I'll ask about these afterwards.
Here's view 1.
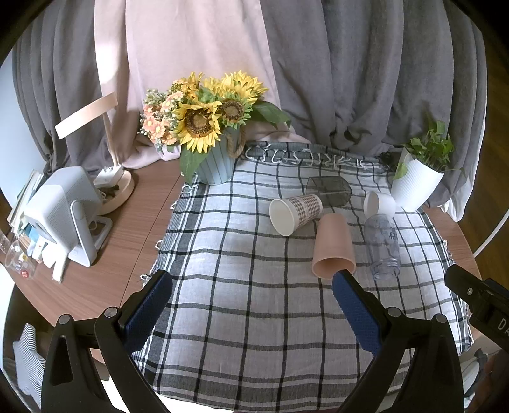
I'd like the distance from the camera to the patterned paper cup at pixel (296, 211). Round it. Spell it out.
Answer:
thirty-five centimetres
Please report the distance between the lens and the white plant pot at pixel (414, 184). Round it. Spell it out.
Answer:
thirty-eight centimetres
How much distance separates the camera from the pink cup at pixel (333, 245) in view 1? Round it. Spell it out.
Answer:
twenty-nine centimetres
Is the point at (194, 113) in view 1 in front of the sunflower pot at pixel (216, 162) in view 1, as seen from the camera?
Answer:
yes
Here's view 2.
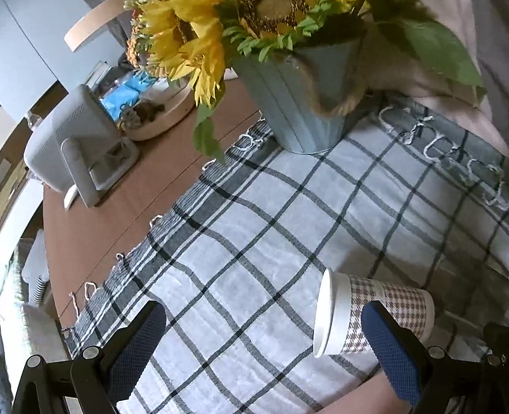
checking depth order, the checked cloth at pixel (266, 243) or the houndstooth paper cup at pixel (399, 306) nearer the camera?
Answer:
the houndstooth paper cup
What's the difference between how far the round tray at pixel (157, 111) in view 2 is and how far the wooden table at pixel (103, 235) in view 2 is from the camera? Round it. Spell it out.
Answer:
nine centimetres
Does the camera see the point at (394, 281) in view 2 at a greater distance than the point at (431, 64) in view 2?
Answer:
yes
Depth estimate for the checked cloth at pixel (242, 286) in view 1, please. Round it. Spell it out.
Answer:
thirty-one centimetres
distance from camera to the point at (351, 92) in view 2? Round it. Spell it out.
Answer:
twenty-one centimetres
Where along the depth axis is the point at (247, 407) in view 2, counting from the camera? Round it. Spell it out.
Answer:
seventeen centimetres
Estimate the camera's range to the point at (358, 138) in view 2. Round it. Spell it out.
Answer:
thirty centimetres
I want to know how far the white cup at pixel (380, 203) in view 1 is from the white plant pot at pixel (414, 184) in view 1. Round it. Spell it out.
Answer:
fifteen centimetres
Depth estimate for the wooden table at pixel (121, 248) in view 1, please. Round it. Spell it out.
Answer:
thirty-six centimetres
